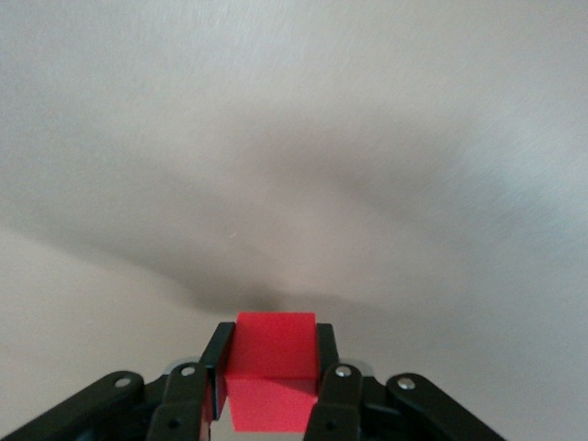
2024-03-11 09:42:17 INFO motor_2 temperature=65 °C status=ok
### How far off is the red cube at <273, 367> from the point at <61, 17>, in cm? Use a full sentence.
The actual distance between the point at <61, 17> and the red cube at <273, 367> is close to 16.8 centimeters.

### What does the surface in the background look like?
It is a plain, smooth, greyish surface with soft shadows across it.

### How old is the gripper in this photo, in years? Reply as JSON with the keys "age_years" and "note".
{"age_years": null, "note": "The gripper's age can't be told from the photo."}

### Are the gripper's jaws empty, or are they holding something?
The jaws are holding a red block.

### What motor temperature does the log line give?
65 °C

